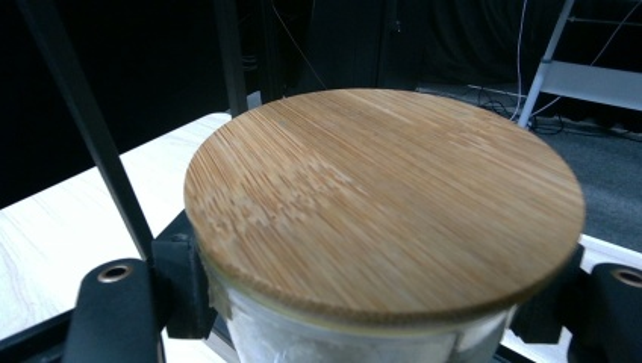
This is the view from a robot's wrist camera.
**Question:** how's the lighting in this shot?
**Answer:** the lid and the pale surface are well lit, but the background is pretty dark.

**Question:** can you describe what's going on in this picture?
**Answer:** a gripper with black fingers is holding a clear container topped with a round wooden lid. there's a pale, wood-grain surface off to the left, along with some dark posts. behind it all are black curtains or drapes, a dark grey floor and a few loose cables.

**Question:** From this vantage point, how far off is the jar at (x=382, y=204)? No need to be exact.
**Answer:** 0.07 m.

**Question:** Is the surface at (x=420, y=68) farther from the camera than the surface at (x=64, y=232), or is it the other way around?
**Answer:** The surface at (x=420, y=68).

